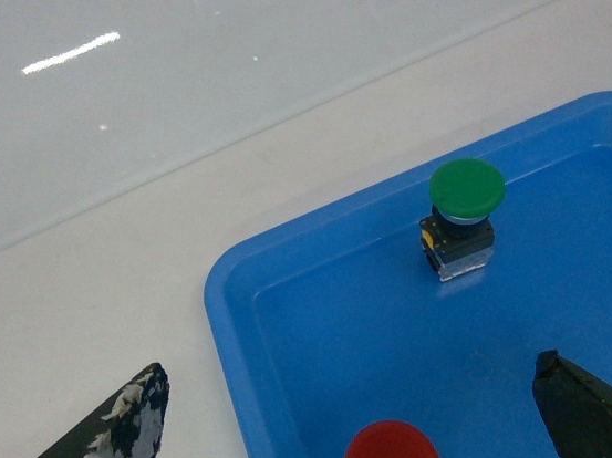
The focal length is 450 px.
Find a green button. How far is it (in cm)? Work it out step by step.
Position in the image: (466, 188)
Opposite edges: (429, 188), (505, 188)
Span in pixels = 505 - 429 = 76 px
Actual span ≈ 3.7 cm
Depth = focal length · actual span / span in pixels = 450 · 3.7 / 76 = 21.9 cm
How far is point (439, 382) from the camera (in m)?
0.25
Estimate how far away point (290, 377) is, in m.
0.27
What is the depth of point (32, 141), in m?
0.35
